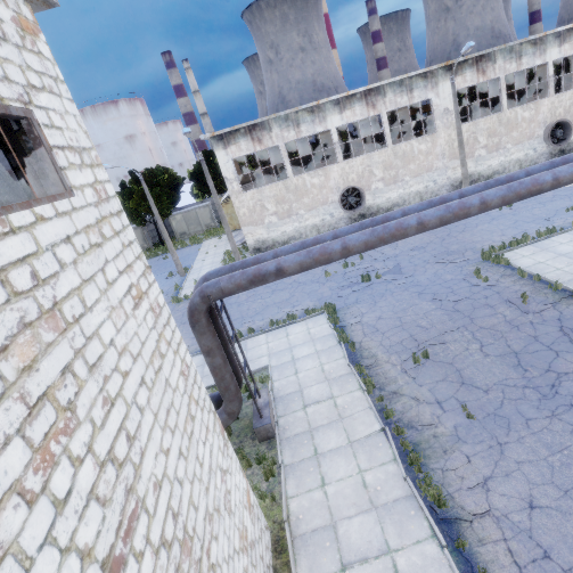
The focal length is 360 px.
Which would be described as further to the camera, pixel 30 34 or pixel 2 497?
pixel 30 34

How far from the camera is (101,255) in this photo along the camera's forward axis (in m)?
4.89

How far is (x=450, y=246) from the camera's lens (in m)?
20.6

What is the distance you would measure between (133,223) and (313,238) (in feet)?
131

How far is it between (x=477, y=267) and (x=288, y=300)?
9823mm

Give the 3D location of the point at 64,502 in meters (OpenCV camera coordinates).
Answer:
(-1.74, 1.69, 3.04)

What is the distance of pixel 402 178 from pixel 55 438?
1171 inches

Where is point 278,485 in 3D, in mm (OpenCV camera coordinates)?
(-190, 5290, 10079)

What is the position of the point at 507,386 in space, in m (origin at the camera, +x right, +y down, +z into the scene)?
(6.46, 2.89, 10.55)

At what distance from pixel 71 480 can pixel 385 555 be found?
23.5 ft

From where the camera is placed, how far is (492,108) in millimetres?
42773

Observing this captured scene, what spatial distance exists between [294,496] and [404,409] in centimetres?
398

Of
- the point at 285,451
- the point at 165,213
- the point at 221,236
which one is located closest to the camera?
the point at 285,451

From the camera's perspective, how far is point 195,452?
5976mm

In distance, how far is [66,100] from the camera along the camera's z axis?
5249 mm

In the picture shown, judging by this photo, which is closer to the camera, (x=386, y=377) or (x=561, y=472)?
(x=561, y=472)

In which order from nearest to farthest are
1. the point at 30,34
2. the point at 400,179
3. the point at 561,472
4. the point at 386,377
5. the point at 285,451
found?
the point at 30,34, the point at 561,472, the point at 285,451, the point at 386,377, the point at 400,179

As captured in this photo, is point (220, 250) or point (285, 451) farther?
point (220, 250)

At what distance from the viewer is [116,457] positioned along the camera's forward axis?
3.90m

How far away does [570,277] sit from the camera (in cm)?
1439

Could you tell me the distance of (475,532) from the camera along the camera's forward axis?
7.59 m

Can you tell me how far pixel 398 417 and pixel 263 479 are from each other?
4.19 metres

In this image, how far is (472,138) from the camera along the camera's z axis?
2819 cm
